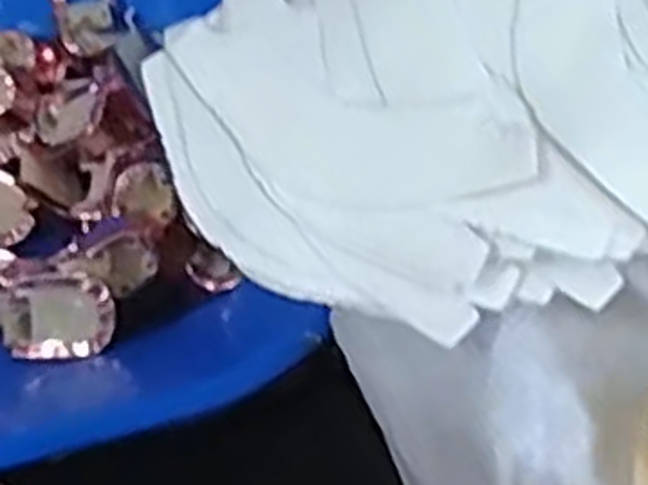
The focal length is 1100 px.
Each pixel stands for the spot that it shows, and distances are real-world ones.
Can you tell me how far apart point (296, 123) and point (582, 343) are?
109 millimetres

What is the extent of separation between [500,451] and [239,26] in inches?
6.00

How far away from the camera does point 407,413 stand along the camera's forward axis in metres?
0.36

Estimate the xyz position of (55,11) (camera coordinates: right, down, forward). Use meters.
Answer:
(-0.157, -0.135, 0.632)

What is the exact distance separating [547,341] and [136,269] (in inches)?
10.14

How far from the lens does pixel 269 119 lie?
0.34 m

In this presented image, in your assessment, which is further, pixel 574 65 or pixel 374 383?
pixel 374 383

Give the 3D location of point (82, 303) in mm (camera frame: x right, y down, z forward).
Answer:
(-116, 29, 527)

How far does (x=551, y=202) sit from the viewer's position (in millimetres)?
314

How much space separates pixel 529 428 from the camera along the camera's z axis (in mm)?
327

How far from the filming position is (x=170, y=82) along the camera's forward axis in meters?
0.35

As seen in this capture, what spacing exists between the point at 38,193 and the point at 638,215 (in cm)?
36.7

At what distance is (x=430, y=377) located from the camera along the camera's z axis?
35.2 cm

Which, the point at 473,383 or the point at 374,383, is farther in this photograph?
the point at 374,383

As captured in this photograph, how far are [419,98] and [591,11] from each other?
57mm

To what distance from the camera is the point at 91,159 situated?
0.58 metres

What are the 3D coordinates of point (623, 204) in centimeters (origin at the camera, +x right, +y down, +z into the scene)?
(8.6, -1.1, 31.5)

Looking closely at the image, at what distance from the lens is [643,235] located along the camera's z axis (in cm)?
31.7

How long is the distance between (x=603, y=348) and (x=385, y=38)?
0.12 metres

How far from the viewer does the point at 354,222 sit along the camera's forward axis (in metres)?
0.33

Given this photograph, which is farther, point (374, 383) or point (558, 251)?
point (374, 383)
